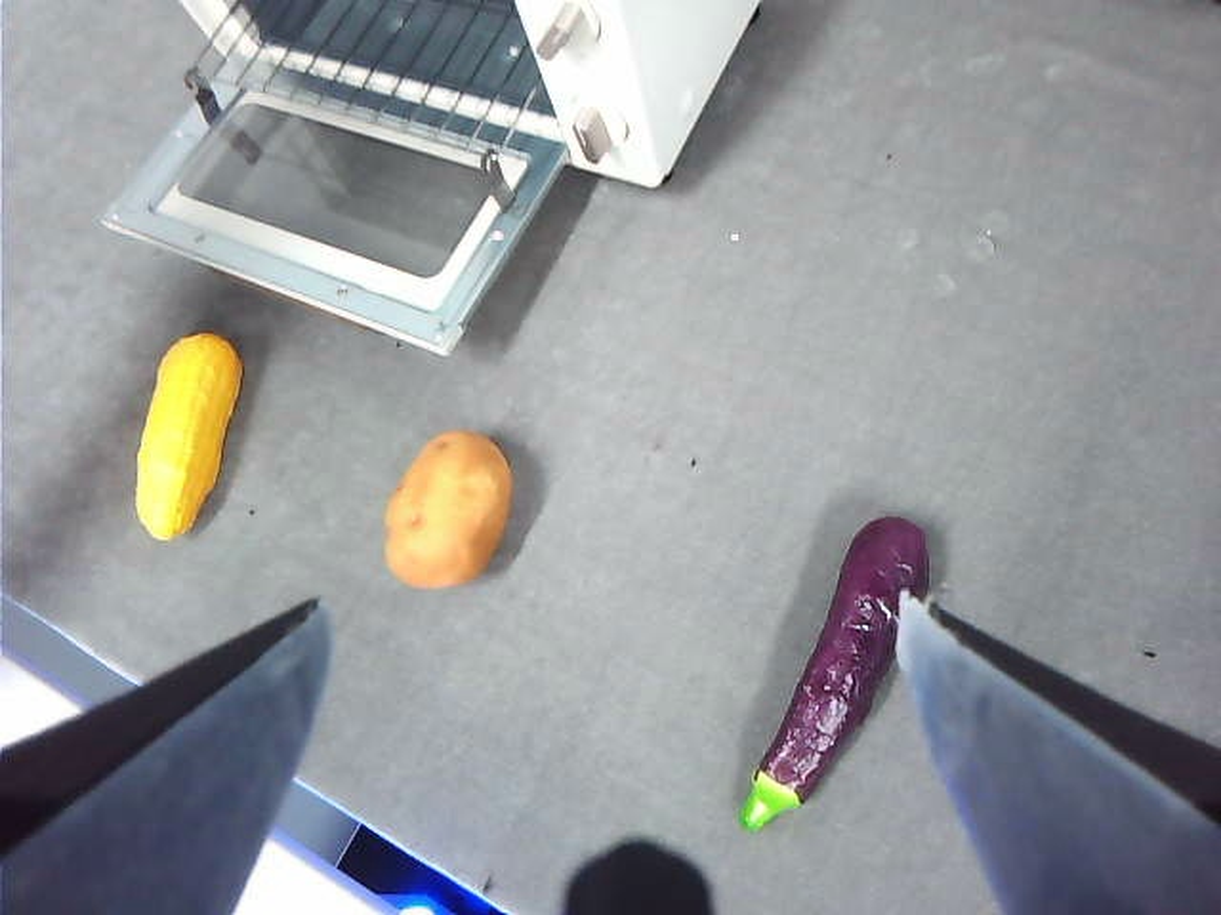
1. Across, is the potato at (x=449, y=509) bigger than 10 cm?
No.
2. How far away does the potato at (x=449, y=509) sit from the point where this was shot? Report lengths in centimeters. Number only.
46.0
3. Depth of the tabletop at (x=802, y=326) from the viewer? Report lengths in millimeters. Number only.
518
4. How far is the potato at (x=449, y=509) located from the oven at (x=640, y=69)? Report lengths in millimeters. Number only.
255
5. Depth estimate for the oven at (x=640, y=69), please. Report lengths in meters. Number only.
0.457
